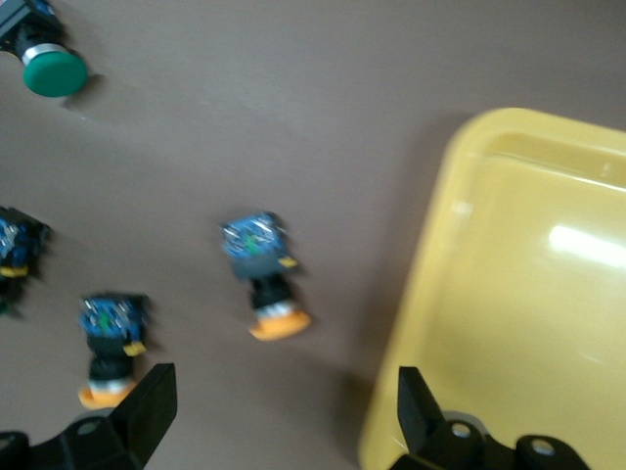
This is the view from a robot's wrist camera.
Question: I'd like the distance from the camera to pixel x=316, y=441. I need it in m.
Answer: 0.279 m

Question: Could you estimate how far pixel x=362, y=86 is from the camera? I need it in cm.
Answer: 25.6 cm

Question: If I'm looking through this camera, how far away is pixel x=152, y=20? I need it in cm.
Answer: 26.6 cm

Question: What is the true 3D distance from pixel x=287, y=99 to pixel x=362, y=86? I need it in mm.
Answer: 52 mm

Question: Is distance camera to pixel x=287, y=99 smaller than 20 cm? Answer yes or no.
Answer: No

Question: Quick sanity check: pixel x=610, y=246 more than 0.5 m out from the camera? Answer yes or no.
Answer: No

